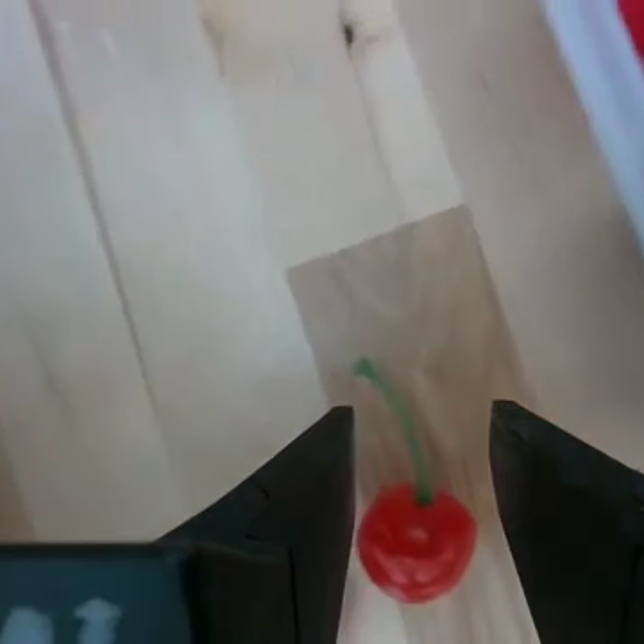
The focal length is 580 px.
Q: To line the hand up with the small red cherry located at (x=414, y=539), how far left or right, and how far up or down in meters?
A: left: 0.000 meters, down: 0.025 meters
